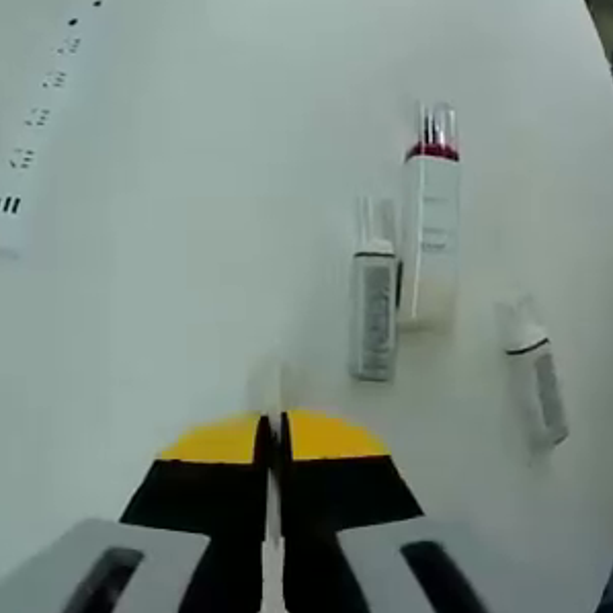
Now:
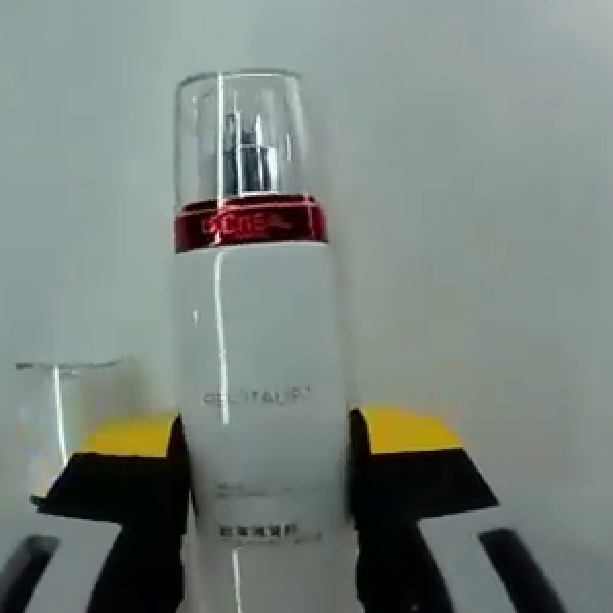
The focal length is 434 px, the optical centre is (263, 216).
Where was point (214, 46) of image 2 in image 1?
[395, 87]
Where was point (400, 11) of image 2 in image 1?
[469, 77]
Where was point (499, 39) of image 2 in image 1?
[512, 91]
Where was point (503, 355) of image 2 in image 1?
[517, 219]
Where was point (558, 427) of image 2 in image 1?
[546, 256]
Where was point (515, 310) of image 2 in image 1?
[520, 202]
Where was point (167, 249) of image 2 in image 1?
[390, 167]
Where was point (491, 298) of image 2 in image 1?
[510, 196]
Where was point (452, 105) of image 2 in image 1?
[491, 120]
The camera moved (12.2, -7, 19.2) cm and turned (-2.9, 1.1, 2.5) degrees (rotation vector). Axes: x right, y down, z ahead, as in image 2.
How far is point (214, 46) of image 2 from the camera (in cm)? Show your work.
In image 1: (395, 87)
Lens distortion: too large to triangulate
Estimated depth: about 15.7 cm
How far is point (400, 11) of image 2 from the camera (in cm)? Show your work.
In image 1: (469, 77)
Lens distortion: too large to triangulate
Estimated depth: about 16.3 cm
